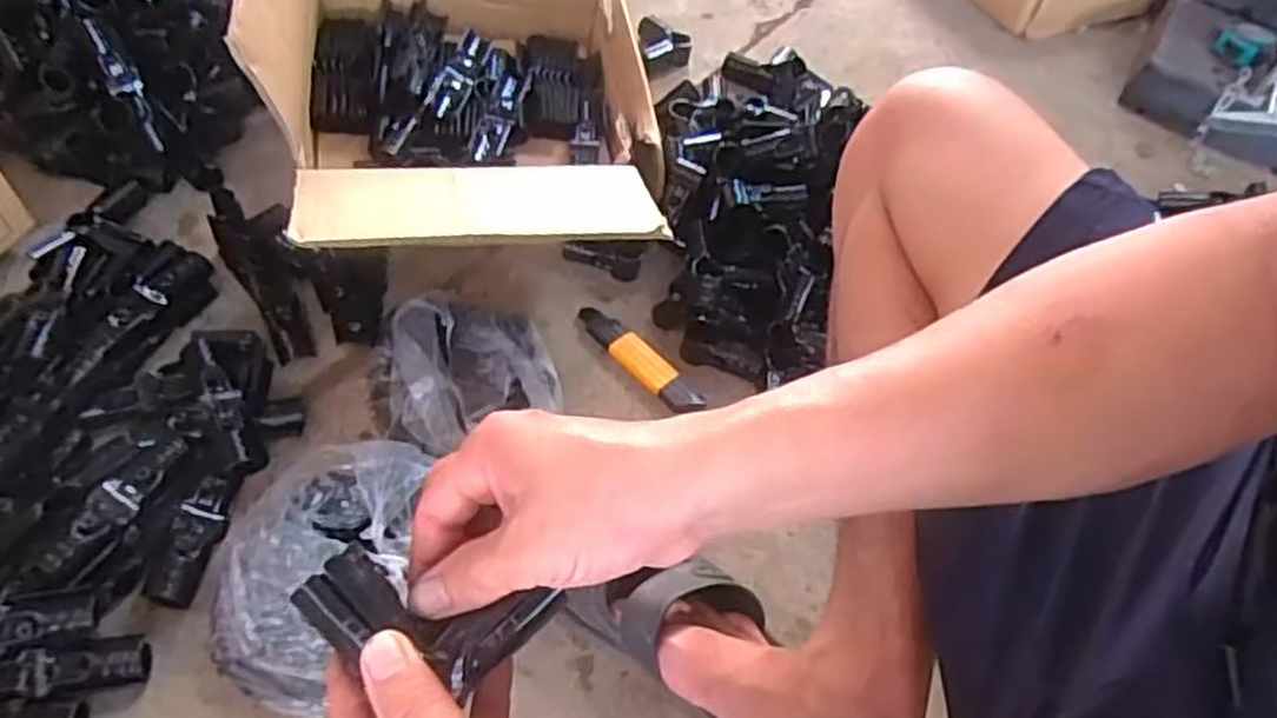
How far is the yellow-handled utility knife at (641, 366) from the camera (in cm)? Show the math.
Edges: (581, 308), (696, 411)
True span across the view: about 14.9 cm
Apparent span = sqrt((696 - 581)^2 + (411 - 308)^2) = 154 px
Focal length: about 860 px
Depth = focal length * true span / apparent span = 860 * 14.9 / 154 = 83.2 cm
